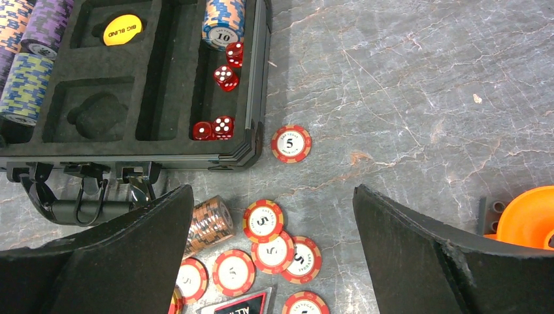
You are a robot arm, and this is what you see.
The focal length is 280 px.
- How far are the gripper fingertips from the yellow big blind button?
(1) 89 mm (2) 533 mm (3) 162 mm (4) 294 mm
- (4) 294 mm
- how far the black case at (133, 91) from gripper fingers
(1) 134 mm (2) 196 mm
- (2) 196 mm
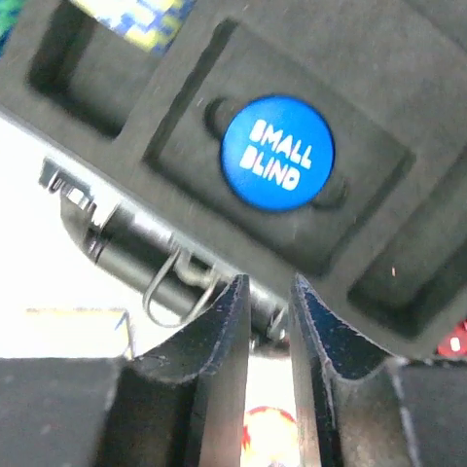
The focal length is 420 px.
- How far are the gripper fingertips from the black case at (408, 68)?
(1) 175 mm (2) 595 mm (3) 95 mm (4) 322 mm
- (3) 95 mm
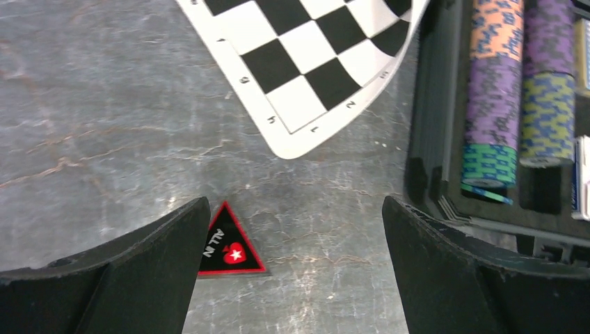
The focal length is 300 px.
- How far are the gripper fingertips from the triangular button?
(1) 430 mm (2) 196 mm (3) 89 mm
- (3) 89 mm
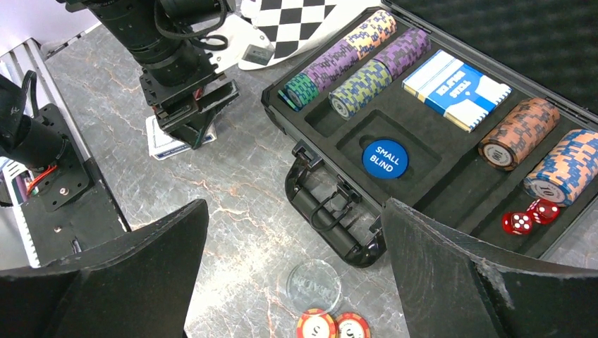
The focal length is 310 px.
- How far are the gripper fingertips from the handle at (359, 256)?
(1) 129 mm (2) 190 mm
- (2) 190 mm
